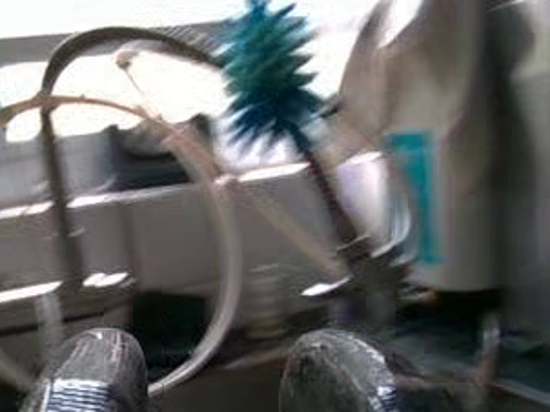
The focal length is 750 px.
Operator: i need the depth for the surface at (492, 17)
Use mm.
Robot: around 533 mm
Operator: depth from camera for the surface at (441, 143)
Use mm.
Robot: around 548 mm
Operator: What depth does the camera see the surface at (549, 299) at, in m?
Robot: around 0.489 m
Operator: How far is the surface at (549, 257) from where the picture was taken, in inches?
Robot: around 19.2 in
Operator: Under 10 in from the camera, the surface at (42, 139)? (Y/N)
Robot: N
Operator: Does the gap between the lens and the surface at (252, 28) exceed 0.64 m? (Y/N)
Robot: N
